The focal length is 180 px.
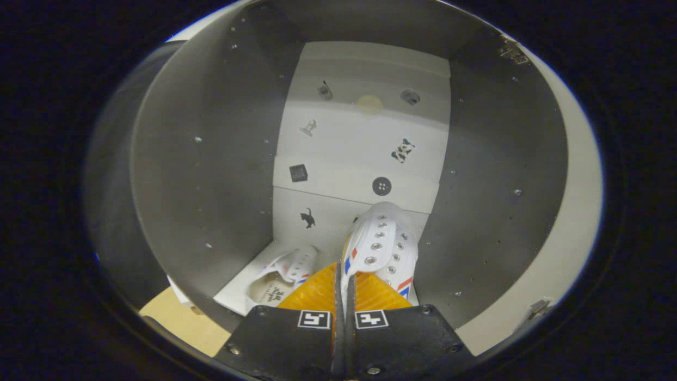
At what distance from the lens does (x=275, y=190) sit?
0.364 metres

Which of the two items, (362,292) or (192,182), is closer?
(362,292)

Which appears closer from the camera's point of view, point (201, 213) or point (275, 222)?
point (201, 213)

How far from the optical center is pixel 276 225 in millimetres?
388

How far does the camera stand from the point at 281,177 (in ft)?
1.163

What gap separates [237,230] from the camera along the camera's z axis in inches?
10.05

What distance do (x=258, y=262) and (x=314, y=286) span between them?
0.891 ft

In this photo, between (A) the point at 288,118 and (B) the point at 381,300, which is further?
(A) the point at 288,118

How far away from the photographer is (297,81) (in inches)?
11.71

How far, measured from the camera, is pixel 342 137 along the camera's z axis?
319 mm

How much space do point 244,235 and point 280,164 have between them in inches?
7.11

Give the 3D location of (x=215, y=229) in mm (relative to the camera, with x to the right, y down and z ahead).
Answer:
(-178, 64, 201)

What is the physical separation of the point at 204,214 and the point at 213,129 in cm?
12.4

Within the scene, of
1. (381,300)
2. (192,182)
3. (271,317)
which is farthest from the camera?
(192,182)

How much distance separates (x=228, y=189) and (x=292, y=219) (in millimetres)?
184

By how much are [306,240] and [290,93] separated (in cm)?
37.7

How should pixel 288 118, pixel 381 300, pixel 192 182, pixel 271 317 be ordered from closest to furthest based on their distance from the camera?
pixel 271 317, pixel 381 300, pixel 192 182, pixel 288 118

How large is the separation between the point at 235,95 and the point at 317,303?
0.905ft

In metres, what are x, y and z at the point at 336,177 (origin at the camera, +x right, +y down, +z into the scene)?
(-0.004, -0.030, 0.340)

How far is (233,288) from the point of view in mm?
219

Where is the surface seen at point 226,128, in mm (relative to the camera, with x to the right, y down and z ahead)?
(-149, -95, 185)

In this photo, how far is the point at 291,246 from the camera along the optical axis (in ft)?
1.296

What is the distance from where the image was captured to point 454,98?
0.248 m
